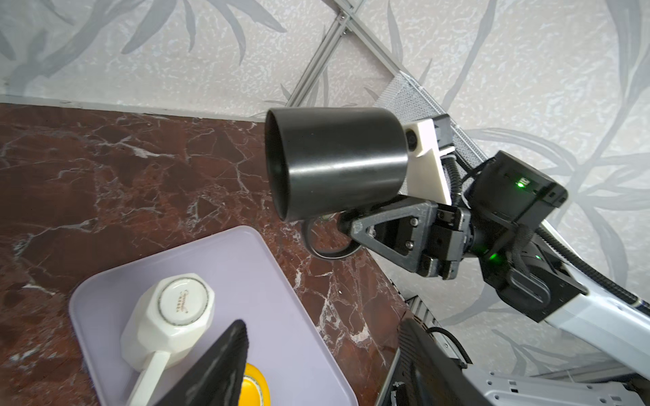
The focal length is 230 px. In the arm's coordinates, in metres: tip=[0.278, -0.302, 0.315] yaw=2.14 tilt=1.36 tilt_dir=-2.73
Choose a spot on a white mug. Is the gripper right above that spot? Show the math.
White mug: at (170, 320)
Going straight down, the gripper lands: below the image
Error right in the image ≈ -0.043 m
Error up in the image ≈ 0.059 m
Image right, in the arm's axes = (cos(yaw), sin(yaw)) = (cos(2.14), sin(2.14)) = (-0.539, 0.842)
Image up, in the arm's axes = (-sin(yaw), cos(yaw)) = (-0.842, -0.539)
Move = error right × image right + error up × image up = -0.043 × (-0.539, 0.842) + 0.059 × (-0.842, -0.539) = (-0.027, -0.068) m
Goal = tip + move = (0.278, -0.302) + (-0.027, -0.068) = (0.251, -0.370) m
Distance to move = √((-0.027)² + (-0.068)²) = 0.073 m
Lined up (within 0.02 m)? 0.073 ≥ 0.02, so no
